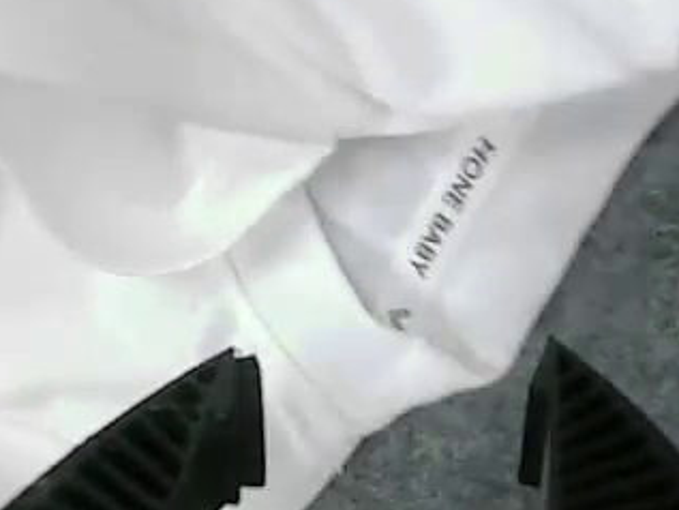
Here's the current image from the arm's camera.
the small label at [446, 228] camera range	17.8 centimeters
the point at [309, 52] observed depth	15.8 centimeters
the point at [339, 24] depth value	15.6 centimeters
